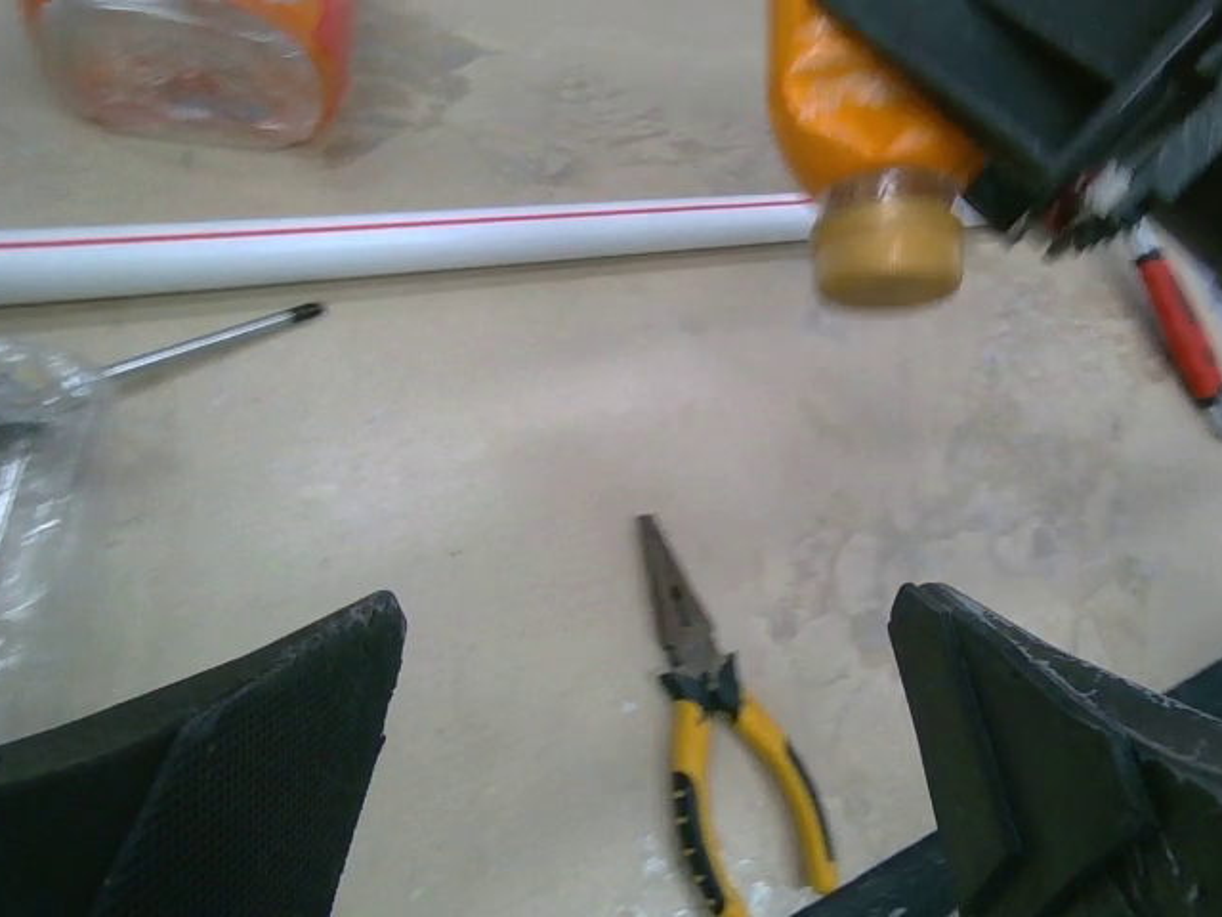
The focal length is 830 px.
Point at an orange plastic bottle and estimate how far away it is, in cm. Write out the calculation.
Location: (881, 157)
Edges: (877, 60), (877, 306)
Size in the image = 306 - 60 = 246 px
Actual size ~ 5.9 cm
Depth = focal length * actual size / size in the image = 830 * 5.9 / 246 = 19.9 cm
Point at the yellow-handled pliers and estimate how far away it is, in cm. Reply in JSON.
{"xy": [701, 682], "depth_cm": 32.7}
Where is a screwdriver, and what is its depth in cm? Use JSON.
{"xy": [1190, 352], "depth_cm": 53.2}
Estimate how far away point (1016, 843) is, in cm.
9.9
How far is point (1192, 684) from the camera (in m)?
0.446
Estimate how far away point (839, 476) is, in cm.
40.7
